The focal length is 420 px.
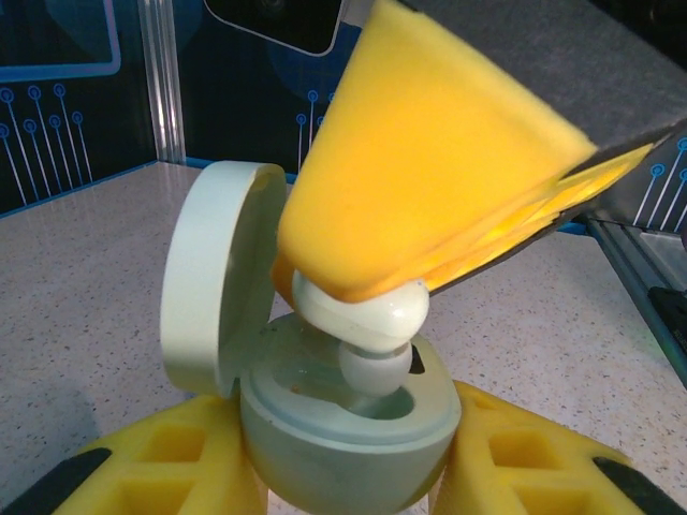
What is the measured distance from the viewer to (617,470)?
57mm

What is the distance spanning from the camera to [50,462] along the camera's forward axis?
22.7cm

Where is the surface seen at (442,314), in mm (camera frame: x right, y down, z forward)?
(91, 53, 381)

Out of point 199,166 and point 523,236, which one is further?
point 199,166

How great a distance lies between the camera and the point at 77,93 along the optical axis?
0.59 m

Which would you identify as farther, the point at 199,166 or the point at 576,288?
the point at 199,166

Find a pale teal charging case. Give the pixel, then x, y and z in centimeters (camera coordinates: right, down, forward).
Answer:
[321,429], at (-0.3, 2.4, 5.8)

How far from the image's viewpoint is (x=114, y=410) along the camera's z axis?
0.26m

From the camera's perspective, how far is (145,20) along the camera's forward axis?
0.67 metres

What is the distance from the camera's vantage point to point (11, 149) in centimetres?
52.1

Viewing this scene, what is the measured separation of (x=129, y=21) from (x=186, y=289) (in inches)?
30.56

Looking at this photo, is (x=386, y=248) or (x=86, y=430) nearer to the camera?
(x=386, y=248)

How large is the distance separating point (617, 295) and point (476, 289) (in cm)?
15.4

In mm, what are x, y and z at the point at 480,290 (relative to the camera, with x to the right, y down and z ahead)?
(139, 34, 425)

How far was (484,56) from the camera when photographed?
51 millimetres

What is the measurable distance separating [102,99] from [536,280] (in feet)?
2.17

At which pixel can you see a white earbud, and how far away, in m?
[370, 322], 0.059 m

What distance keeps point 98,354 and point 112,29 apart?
555 mm

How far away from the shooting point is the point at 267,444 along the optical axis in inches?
2.43
